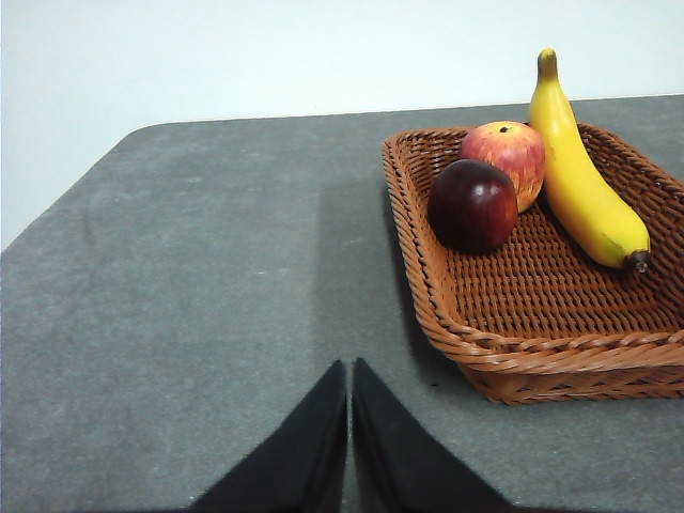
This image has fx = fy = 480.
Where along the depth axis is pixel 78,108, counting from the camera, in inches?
26.8

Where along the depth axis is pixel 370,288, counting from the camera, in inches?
13.7

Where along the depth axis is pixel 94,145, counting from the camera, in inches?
28.0

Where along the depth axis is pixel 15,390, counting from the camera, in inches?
11.0

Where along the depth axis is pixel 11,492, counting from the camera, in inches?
8.9

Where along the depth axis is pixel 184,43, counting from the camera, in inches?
25.3

